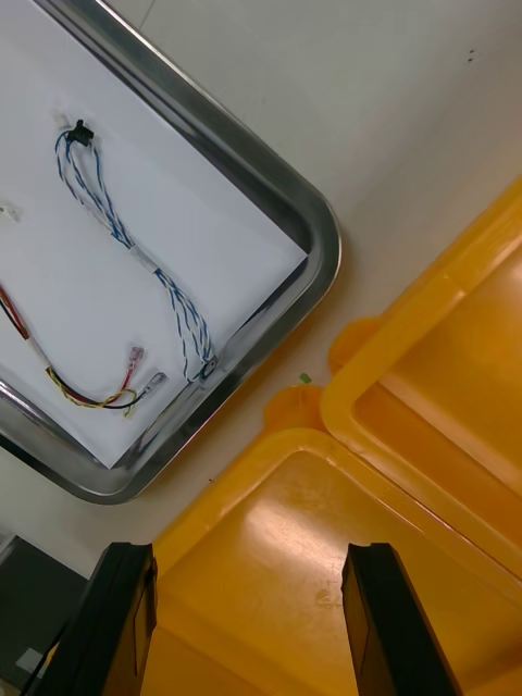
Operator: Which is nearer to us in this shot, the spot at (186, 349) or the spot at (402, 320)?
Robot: the spot at (402, 320)
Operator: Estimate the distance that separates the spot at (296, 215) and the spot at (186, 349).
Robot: 11 cm
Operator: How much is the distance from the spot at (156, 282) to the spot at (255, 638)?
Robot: 33 cm
